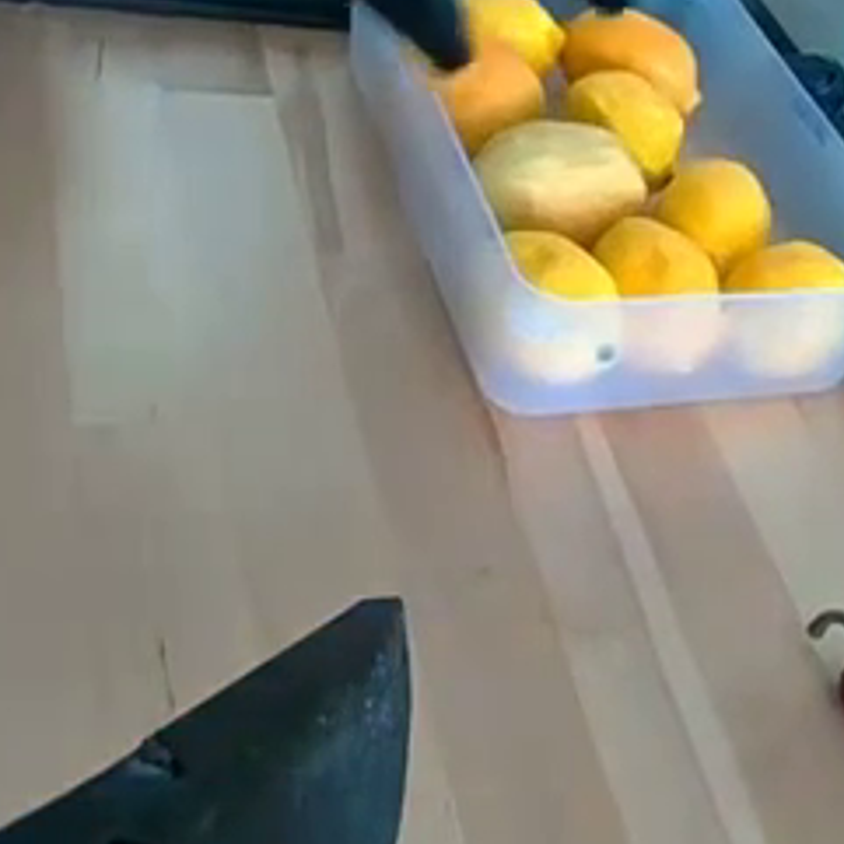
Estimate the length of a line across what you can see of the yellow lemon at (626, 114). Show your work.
True size ≈ 5.4 cm
Opposite edges: (580, 80), (678, 153)
Size in the image = sqrt((678 - 580)^2 + (153 - 80)^2) = 122 px
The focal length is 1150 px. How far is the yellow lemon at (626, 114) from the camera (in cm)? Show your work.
Depth = focal length * true size / size in the image = 1150 * 5.4 / 122 = 50.9 cm
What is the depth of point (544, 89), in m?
0.522
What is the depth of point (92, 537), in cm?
34.7
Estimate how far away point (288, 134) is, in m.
0.498
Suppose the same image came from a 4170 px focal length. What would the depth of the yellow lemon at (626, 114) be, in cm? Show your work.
Depth = focal length * true size / size in the image = 4170 * 5.4 / 122 = 184.6 cm
